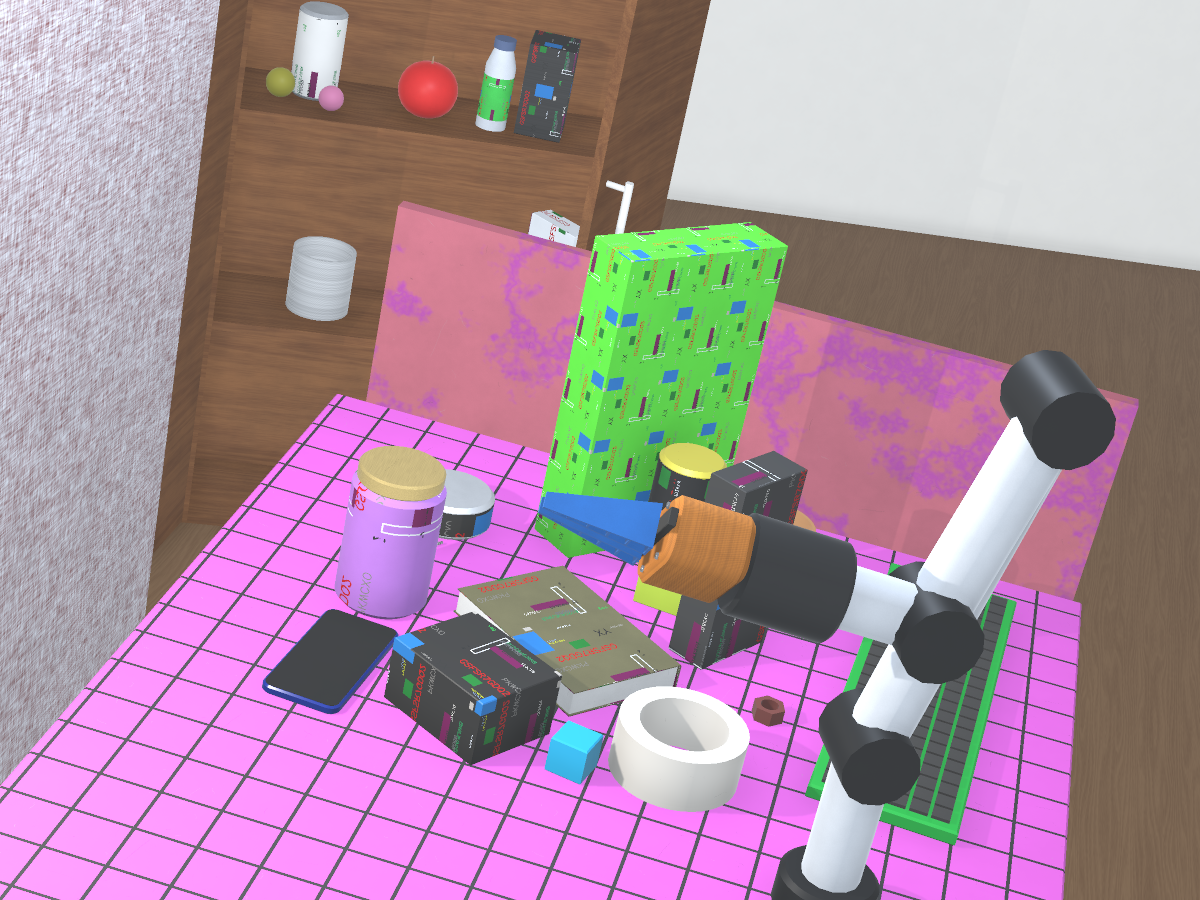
Q1. Need depth of the jar at (391, 532) from the camera.
A1. 6.4 ft

Q2. What distance separates the box at (659, 358) from the camera?
A2. 6.9 ft

Q3. Figure out the depth difference between the point at (585, 264) and the closer block at (573, 752)
A3. 2.0 ft

Q4. Which is nearer in depth, the point at (853, 782) or the point at (546, 183)?
A4. The point at (853, 782)

Q5. Which is nearest the camera out of the point at (995, 459) and the point at (593, 452)?
A5. The point at (995, 459)

Q6. Quick check: how far is the block at (573, 752) from the phone at (330, 661)?
A6. 0.8 ft

Q7. Depth to the phone at (330, 661), please.
A7. 6.2 ft

